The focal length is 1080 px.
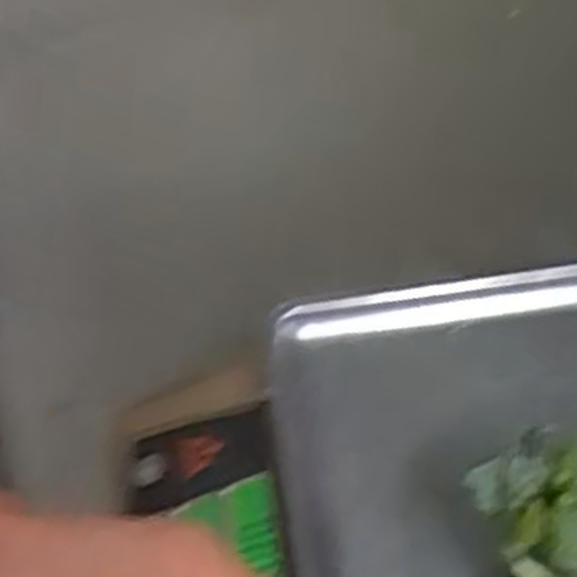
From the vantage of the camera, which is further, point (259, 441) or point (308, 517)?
point (259, 441)

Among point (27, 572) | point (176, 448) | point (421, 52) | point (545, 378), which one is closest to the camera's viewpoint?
point (27, 572)

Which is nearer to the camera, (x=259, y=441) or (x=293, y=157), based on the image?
(x=259, y=441)

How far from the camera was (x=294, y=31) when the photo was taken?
1.271 metres

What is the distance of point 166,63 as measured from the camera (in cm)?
133.2

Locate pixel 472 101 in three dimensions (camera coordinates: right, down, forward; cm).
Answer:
(21.3, -21.6, 122.8)

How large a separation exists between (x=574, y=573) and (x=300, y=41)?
3.105ft

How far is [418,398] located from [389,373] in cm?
2.2

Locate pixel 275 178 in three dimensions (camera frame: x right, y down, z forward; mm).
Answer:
(-16, -139, 1367)

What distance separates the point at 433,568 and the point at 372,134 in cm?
84.4

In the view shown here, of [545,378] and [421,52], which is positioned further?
[421,52]

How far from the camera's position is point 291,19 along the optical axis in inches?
49.70

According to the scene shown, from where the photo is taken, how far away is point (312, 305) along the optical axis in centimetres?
58.9

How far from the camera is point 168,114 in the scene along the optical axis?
4.522 ft

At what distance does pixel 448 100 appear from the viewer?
1.240 metres

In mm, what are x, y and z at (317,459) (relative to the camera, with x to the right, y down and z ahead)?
(15, 86, 548)

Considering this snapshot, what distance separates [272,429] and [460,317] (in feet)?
0.387

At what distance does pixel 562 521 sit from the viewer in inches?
16.86

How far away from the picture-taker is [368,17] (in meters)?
1.238

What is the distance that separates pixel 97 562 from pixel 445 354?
25.4 centimetres

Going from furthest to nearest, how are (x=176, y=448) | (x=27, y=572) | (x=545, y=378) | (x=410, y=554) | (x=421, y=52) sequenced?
(x=421, y=52) > (x=176, y=448) > (x=545, y=378) > (x=410, y=554) > (x=27, y=572)

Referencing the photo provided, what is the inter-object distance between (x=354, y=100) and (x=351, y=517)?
826 millimetres

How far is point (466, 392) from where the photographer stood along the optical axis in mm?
565
